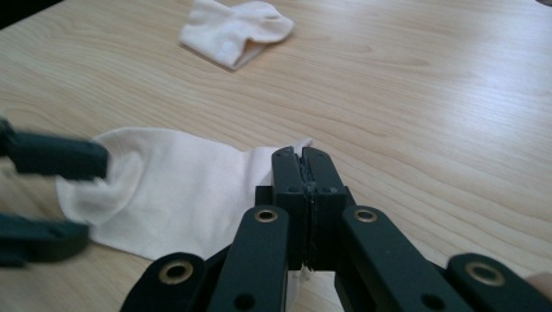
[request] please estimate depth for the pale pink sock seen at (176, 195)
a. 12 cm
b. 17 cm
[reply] b
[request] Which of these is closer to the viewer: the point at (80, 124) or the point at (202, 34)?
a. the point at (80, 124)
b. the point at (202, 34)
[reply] a
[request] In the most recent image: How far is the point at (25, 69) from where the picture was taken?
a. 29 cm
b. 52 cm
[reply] a
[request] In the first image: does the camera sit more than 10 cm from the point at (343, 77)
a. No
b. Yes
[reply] b
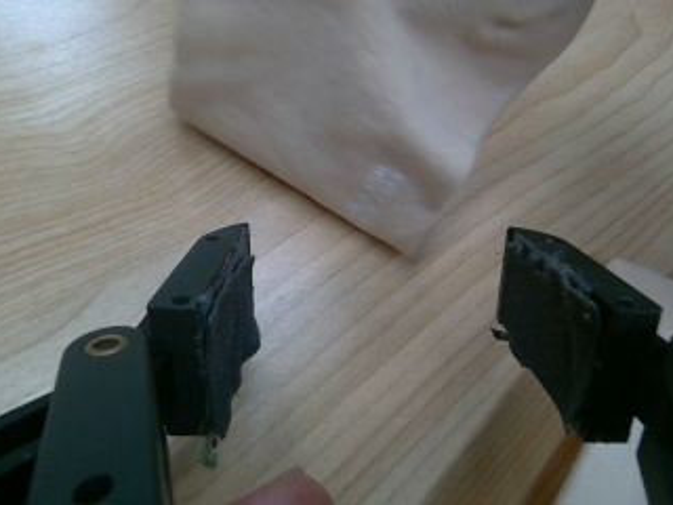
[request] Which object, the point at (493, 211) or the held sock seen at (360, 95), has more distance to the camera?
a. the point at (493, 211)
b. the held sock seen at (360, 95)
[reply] a
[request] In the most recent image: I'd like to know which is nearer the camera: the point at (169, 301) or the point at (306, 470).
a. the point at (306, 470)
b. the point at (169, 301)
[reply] b
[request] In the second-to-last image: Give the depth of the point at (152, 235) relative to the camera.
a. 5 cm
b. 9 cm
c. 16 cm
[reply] c
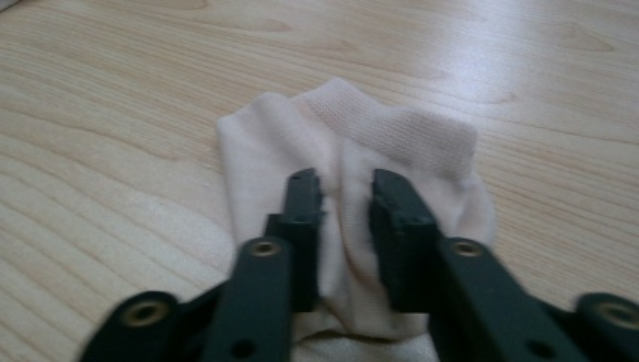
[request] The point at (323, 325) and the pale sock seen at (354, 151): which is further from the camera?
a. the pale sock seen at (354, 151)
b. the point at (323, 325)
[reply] a
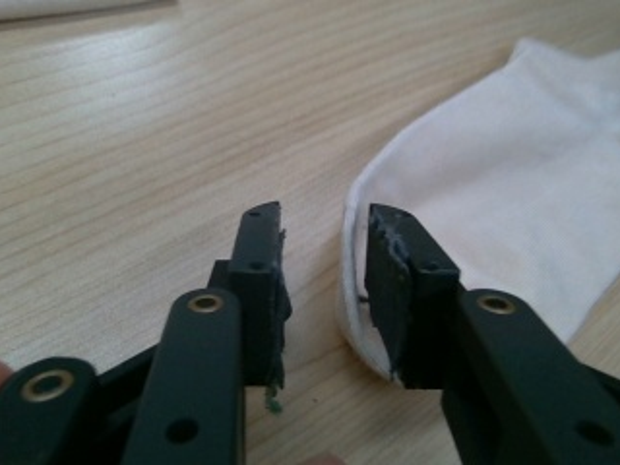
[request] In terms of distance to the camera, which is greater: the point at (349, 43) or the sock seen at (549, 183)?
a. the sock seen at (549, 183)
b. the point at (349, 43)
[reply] b
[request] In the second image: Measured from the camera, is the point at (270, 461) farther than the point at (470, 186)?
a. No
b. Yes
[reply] a
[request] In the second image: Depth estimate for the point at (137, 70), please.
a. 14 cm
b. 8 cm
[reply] a
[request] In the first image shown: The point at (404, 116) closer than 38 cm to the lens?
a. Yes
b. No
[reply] a
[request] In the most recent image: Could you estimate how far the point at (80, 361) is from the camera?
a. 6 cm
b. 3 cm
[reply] a
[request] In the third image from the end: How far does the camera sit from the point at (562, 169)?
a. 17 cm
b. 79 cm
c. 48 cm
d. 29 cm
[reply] a
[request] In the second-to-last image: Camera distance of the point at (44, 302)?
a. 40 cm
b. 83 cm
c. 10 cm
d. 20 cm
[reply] c
